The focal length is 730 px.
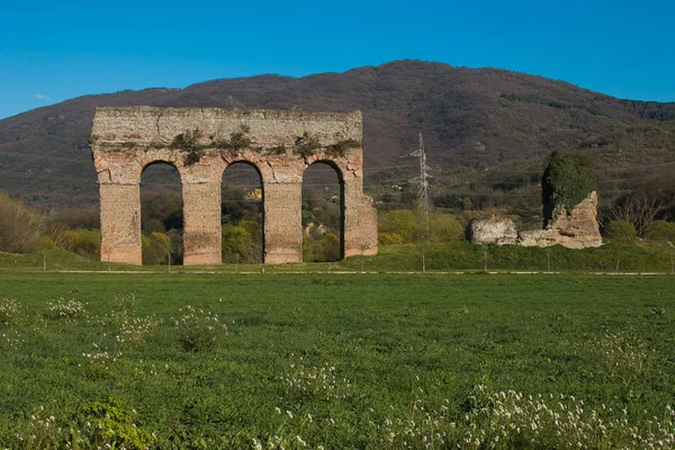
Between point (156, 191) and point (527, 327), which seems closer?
point (527, 327)

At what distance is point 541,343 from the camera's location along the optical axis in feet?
33.3

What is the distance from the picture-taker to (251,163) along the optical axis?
29922mm

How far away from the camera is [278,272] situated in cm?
2675

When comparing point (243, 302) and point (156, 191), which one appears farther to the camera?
point (156, 191)

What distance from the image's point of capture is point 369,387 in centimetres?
739

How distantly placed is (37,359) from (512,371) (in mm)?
5486

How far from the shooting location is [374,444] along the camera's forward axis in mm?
5426

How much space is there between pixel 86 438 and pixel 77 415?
3.05 ft

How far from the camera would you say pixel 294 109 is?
32.5 metres

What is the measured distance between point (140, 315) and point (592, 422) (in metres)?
9.41

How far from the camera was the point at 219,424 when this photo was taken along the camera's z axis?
620cm

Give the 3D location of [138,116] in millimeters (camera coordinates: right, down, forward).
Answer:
(-8024, -4387, 29594)

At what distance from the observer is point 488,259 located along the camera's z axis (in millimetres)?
29891

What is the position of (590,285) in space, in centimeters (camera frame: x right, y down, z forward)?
(735, 175, 2130)

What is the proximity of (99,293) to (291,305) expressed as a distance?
530cm

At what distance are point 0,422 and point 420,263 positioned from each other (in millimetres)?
24470

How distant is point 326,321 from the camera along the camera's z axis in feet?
41.2

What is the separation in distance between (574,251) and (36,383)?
2636cm

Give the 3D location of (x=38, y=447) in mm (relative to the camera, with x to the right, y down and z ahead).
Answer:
(-2081, 1548, 5102)

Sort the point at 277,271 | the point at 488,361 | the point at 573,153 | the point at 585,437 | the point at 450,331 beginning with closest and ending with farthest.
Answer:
the point at 585,437 < the point at 488,361 < the point at 450,331 < the point at 277,271 < the point at 573,153

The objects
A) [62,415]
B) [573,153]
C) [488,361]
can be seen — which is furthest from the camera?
[573,153]

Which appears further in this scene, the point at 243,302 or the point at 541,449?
the point at 243,302
